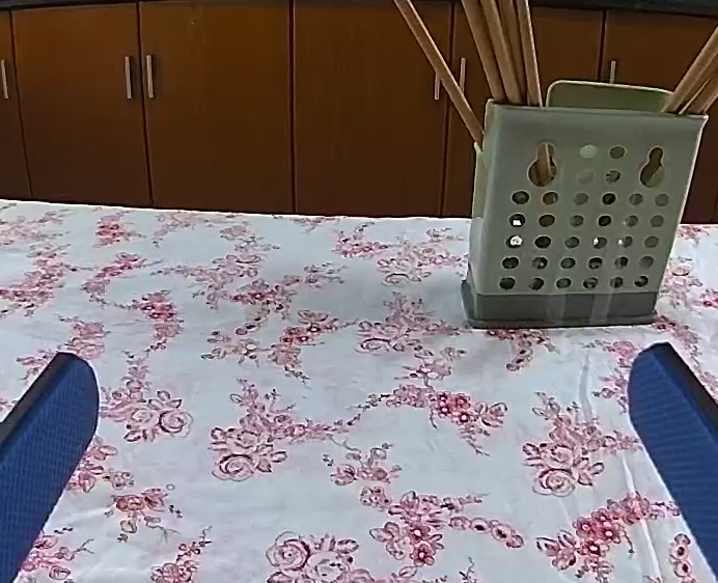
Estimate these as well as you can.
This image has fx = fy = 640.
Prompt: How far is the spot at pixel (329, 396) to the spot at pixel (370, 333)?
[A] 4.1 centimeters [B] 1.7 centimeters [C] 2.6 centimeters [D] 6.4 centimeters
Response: D

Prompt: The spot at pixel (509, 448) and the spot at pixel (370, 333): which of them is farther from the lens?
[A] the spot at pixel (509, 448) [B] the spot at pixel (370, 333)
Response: B

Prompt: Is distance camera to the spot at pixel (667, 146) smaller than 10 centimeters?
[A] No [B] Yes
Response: A

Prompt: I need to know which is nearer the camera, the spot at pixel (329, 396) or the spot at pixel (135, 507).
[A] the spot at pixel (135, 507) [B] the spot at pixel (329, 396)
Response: A

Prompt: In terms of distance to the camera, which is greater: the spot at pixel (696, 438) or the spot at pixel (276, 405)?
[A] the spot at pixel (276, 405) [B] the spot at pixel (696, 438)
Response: A

